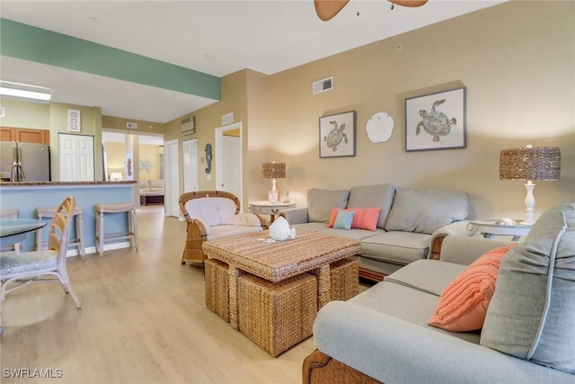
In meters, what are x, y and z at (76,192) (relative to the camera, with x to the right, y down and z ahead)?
(-2.89, 0.01, 3.89)

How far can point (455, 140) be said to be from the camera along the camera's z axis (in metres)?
3.18

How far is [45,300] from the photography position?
248 cm

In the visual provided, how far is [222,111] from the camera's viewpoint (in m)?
5.51

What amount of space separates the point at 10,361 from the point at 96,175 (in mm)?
5140

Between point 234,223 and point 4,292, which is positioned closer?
point 4,292

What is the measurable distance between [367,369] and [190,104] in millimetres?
5888

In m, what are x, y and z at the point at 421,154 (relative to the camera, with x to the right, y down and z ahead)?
(1.63, -0.46, 3.45)

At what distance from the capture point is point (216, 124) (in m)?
5.67

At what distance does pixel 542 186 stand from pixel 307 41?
3174 millimetres

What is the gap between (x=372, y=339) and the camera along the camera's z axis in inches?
34.8

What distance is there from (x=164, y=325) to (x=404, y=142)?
3.23m

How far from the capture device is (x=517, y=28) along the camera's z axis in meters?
2.81

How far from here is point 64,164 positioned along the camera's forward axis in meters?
5.63

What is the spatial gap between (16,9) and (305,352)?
461 centimetres

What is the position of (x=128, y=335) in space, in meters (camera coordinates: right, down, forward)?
(-1.09, 0.99, 1.95)

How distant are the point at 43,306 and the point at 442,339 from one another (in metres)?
2.98

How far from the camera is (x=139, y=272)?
10.6 ft

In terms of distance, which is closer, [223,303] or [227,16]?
[223,303]

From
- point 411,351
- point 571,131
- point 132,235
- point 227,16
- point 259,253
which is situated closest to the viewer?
point 411,351

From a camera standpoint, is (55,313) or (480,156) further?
(480,156)

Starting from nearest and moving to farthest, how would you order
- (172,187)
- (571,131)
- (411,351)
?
(411,351)
(571,131)
(172,187)

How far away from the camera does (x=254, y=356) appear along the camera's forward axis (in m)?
1.75
